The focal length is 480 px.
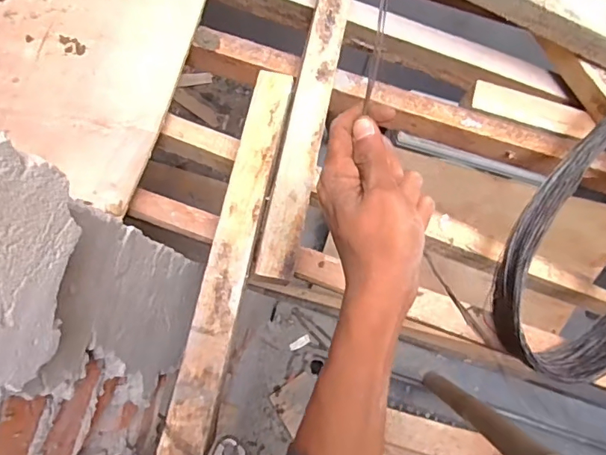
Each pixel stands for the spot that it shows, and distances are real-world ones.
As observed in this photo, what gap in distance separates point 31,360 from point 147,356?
26.7 cm

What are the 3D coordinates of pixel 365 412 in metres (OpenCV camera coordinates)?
(0.034, 0.098, 0.265)

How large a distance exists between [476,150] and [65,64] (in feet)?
1.59

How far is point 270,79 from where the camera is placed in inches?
19.28

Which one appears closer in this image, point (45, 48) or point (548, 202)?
point (548, 202)

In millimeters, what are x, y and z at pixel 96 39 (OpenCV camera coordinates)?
(-232, -213, 531)

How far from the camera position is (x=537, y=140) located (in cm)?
54.3

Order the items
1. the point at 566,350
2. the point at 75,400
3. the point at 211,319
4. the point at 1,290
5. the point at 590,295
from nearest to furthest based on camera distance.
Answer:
the point at 1,290, the point at 75,400, the point at 211,319, the point at 566,350, the point at 590,295

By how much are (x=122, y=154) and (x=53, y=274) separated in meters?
0.28

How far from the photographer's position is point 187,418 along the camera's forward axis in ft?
1.37

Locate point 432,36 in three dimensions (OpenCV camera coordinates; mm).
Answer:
(161, -237, 577)

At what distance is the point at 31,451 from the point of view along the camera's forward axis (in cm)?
33.8

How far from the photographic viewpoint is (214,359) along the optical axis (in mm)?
429

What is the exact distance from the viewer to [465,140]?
1.845 ft

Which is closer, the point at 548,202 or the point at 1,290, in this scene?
the point at 1,290

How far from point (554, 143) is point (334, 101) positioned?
0.26 meters

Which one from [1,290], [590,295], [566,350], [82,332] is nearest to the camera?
[1,290]

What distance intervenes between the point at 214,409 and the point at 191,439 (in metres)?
0.03

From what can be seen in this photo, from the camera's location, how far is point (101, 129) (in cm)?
49.4

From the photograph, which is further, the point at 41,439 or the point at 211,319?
the point at 211,319

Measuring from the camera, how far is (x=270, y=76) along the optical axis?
49.2 centimetres

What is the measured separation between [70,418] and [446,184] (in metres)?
1.62

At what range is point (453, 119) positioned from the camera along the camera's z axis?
1.792 ft
